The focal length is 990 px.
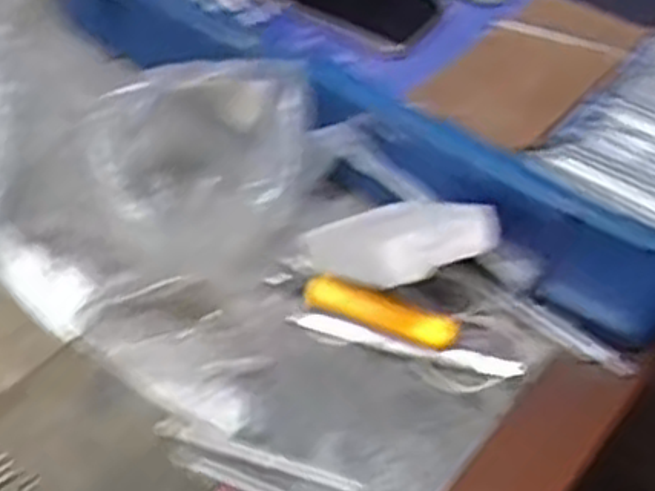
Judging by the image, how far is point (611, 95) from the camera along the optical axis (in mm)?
620

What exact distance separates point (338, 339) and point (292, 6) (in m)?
0.265

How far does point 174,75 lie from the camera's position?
1.596 feet

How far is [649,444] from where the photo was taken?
1295mm

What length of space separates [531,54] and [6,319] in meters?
0.365

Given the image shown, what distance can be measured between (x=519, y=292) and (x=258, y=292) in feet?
0.415

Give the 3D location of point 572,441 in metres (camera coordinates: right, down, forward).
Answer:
(0.105, 0.086, 0.455)

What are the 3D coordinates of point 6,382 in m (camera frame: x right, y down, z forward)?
(-0.145, 0.062, 0.433)

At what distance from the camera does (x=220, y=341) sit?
457mm

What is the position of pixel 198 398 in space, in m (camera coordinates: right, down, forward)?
(-0.058, 0.069, 0.443)

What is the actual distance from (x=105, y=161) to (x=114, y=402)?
0.354 feet

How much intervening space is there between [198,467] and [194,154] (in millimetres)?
197

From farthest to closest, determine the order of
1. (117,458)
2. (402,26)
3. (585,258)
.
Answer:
(402,26) > (585,258) > (117,458)

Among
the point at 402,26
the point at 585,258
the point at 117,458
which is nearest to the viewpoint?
the point at 117,458

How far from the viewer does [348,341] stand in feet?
1.565

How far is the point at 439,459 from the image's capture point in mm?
443

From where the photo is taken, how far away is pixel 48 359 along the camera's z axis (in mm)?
443

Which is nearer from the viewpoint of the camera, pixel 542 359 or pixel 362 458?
pixel 362 458

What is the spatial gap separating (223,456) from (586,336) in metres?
0.186

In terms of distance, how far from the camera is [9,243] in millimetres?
489

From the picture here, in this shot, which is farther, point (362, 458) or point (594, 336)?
point (594, 336)

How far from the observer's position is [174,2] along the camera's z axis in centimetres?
53.1
